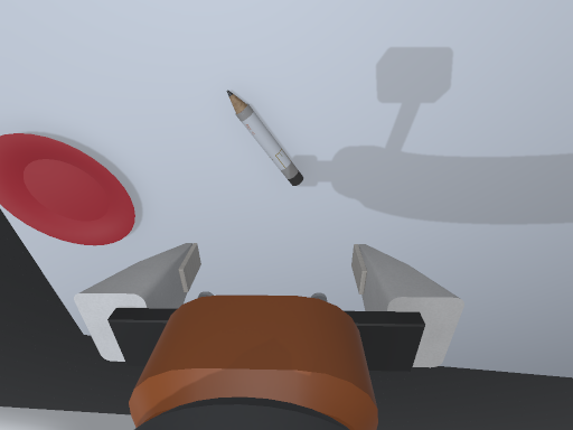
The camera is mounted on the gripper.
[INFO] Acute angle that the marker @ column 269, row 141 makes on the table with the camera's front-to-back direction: 35 degrees
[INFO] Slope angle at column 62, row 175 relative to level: 0 degrees
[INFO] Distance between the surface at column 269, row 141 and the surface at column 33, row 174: 31.5 cm
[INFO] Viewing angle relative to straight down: 41 degrees
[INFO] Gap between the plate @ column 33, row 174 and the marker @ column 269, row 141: 17.7 cm
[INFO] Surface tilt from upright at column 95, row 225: 69 degrees
